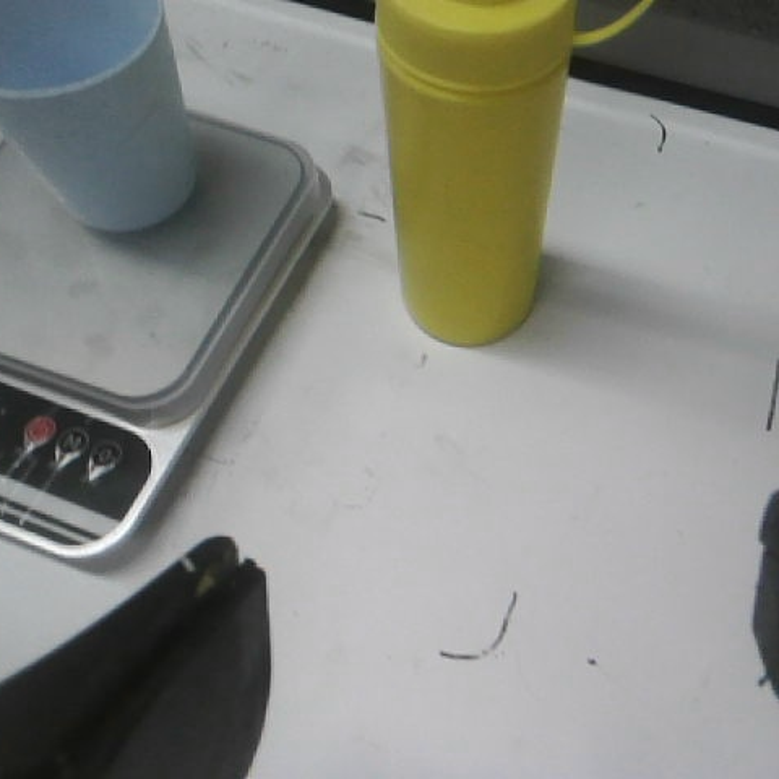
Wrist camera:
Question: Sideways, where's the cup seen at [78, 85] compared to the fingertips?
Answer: left 13.9 centimetres

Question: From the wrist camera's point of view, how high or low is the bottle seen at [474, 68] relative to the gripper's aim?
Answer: up 7.1 centimetres

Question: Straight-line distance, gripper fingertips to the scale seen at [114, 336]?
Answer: 25.5 centimetres

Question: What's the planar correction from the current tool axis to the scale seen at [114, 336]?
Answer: left 15.3 centimetres, down 2.8 centimetres

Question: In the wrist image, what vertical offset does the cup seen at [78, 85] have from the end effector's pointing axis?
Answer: up 6.6 centimetres

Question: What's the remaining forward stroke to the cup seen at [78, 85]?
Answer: 18.2 centimetres

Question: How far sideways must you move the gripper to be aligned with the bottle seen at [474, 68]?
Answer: left 0.9 centimetres

